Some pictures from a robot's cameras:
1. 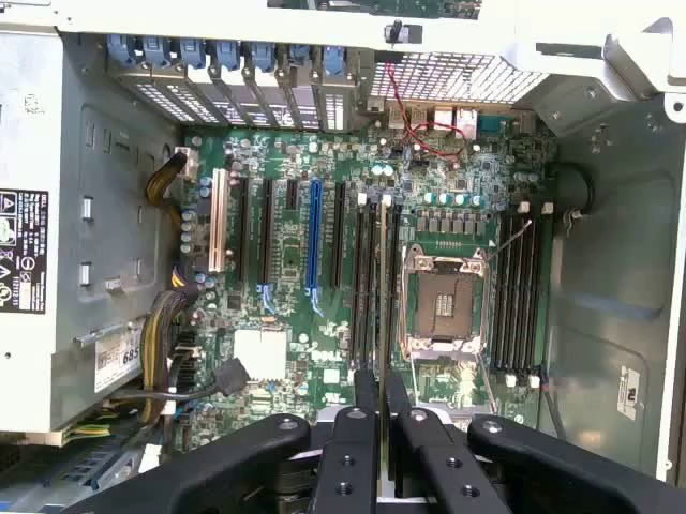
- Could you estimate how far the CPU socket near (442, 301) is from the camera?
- 36.6 cm
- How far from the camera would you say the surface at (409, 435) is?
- 9.8 cm
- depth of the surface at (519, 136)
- 36.0 cm
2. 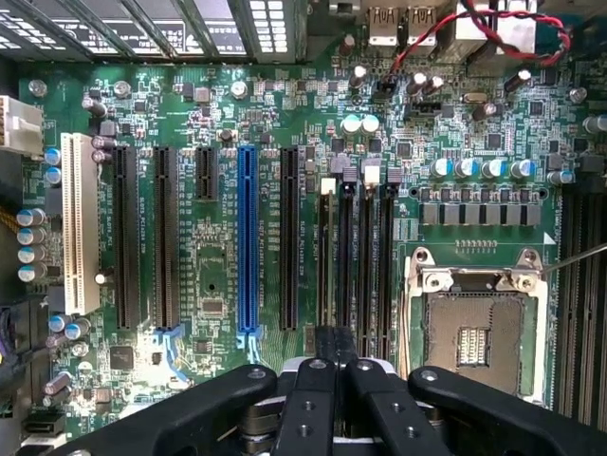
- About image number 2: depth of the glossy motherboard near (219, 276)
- 19.0 cm
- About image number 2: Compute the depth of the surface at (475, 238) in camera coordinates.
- 19.0 cm
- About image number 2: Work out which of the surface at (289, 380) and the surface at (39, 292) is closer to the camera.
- The surface at (289, 380)
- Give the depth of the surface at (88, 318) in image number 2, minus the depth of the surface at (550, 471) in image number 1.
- 10.3 cm
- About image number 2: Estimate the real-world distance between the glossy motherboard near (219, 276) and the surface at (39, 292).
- 9.2 cm
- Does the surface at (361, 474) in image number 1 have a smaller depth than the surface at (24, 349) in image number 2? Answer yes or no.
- Yes
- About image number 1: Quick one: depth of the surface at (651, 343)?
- 24.8 cm
